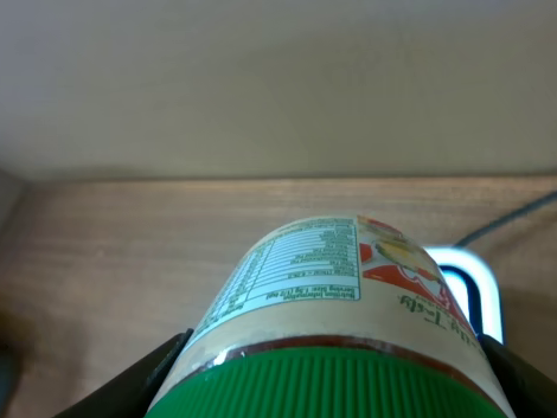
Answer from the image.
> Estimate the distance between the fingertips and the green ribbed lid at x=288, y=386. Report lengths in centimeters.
4.1 cm
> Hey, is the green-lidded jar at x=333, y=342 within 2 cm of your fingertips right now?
no
